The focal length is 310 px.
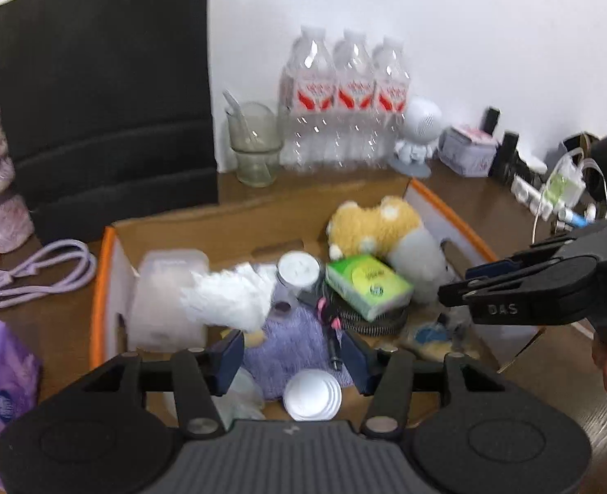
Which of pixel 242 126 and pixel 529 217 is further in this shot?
pixel 529 217

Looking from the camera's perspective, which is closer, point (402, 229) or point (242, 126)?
point (402, 229)

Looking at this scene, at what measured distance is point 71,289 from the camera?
25.7 centimetres

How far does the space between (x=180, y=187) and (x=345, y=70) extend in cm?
27.6

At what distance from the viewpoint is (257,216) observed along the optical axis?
0.293 meters

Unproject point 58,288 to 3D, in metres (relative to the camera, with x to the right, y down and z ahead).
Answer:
(-0.261, 0.041, 0.250)

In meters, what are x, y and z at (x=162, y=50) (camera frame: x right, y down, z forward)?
(-0.136, -0.195, 0.233)

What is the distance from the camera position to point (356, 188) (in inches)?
12.56

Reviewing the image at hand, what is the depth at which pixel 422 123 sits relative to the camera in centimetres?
44.1

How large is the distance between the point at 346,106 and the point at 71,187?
37.3 cm

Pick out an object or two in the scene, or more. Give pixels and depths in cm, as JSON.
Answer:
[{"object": "yellow-and-white plush toy", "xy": [377, 228], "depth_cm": 30.0}, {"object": "purple cloth", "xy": [291, 347], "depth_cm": 23.8}, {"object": "green tissue pack", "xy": [367, 283], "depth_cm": 25.0}, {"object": "black bag", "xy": [106, 88], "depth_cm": 23.3}, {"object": "orange-rimmed cardboard box", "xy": [98, 294], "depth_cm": 18.2}, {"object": "white cap", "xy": [313, 396], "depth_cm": 19.6}]

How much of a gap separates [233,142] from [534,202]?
55.6 centimetres

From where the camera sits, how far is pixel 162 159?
30.8 cm

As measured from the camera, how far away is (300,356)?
0.232m

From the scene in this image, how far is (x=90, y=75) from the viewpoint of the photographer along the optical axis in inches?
8.55

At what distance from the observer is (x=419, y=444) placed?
5.0 centimetres

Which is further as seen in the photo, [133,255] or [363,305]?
[133,255]

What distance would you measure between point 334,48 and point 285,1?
0.101 m
